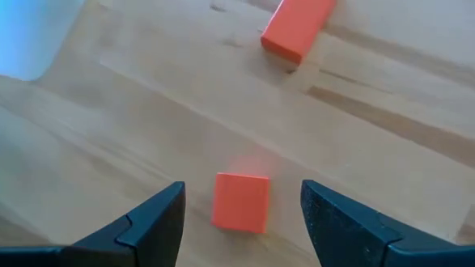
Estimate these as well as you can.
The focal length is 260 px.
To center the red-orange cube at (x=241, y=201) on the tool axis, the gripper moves 1 mm right and 25 mm down.
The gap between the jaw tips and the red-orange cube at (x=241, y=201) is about 40 mm.
